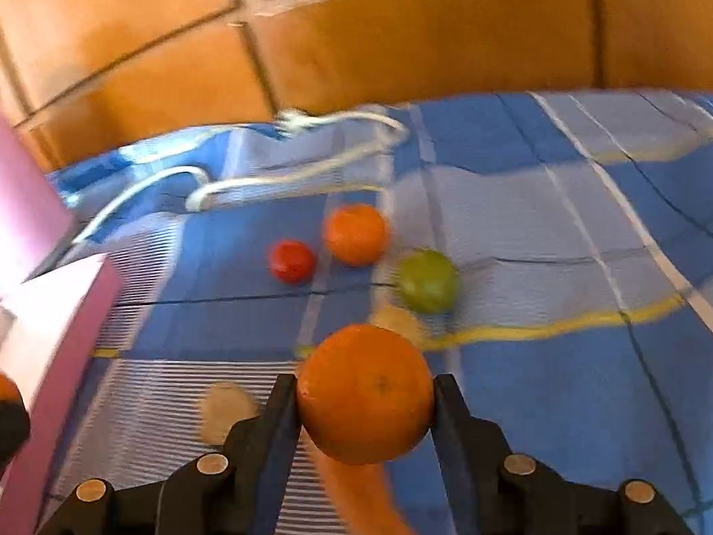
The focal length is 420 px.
- If you covered the right half of this photo with your hand, would most of the pink kettle still be visible?
- yes
- If a robot that mixes up left and right were told to grab the one on the left in this view, which of the pink kettle or the small red tomato at (292, 261) would it grab?
- the small red tomato
